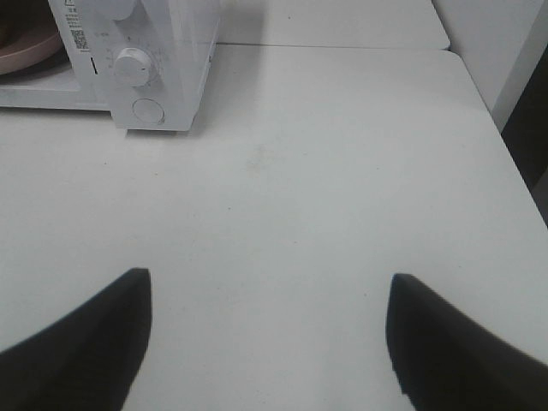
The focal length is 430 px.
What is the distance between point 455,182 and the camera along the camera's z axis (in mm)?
494

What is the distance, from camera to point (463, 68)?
0.651m

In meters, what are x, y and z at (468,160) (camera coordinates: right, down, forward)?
(0.234, -0.035, 0.518)

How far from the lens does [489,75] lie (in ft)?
1.933

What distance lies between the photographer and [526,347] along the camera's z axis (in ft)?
1.201

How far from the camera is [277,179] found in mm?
495

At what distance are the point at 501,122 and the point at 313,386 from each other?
0.447 metres

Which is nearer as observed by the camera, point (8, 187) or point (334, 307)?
point (334, 307)

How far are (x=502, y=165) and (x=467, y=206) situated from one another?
0.088 meters

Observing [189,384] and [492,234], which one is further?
[492,234]

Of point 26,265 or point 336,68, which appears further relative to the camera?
point 336,68

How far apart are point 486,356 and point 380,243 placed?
0.362m

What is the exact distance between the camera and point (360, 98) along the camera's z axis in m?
0.599

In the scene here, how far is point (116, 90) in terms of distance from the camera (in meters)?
0.486

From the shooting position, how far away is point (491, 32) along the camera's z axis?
1.913 feet

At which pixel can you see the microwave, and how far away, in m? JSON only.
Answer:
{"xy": [155, 60], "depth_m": 0.457}

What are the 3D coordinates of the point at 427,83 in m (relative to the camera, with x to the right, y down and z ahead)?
(0.223, -0.154, 0.625)

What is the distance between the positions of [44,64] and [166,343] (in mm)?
413
